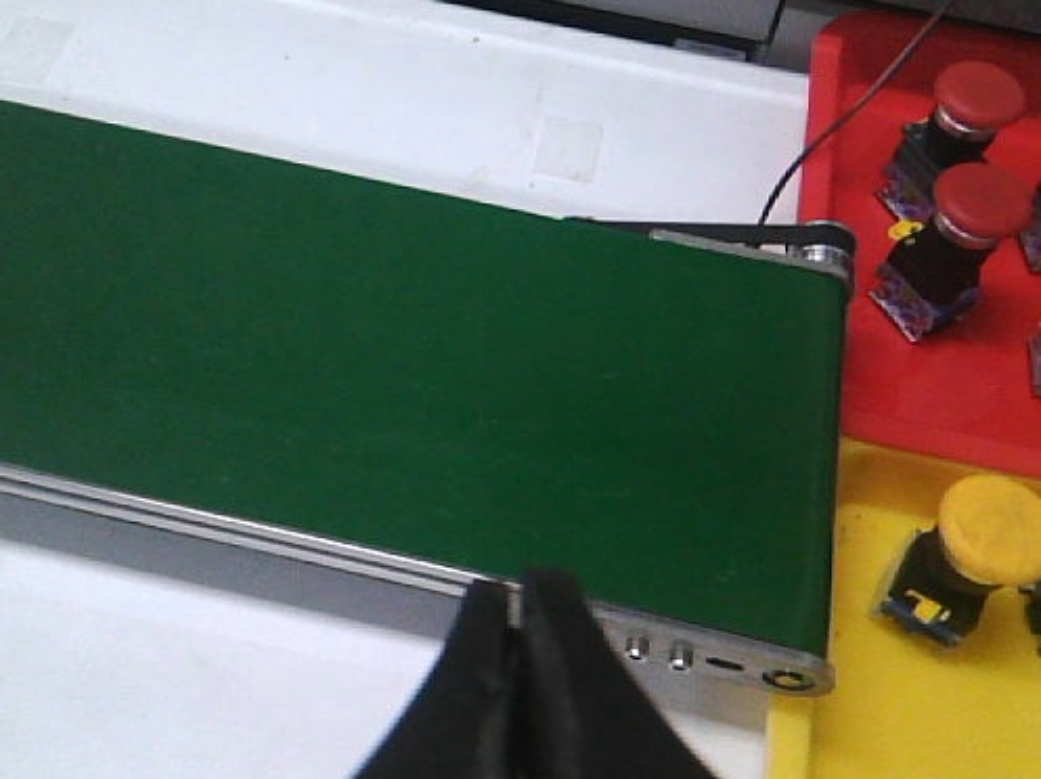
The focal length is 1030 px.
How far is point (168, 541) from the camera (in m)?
0.39
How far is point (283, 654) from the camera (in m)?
0.38
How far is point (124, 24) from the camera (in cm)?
54.3
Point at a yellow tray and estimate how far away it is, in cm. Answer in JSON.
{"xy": [983, 771], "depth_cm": 36.4}
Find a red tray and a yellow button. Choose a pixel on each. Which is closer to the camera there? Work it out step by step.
Red tray: pixel (949, 394), depth ≈ 44.6 cm
Yellow button: pixel (1002, 535), depth ≈ 32.8 cm
Compare the depths: 32.8 < 44.6
Closer: yellow button
